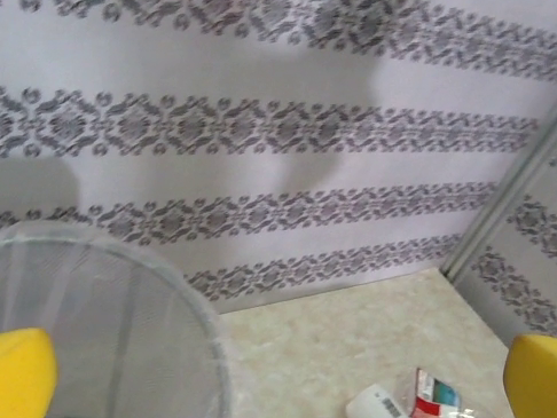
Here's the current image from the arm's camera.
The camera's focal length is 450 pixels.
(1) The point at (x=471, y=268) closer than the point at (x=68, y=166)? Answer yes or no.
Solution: No.
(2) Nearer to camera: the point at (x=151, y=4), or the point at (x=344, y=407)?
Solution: The point at (x=151, y=4).
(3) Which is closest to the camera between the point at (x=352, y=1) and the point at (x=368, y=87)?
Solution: The point at (x=352, y=1).
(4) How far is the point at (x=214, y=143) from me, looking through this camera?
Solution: 49.8cm.
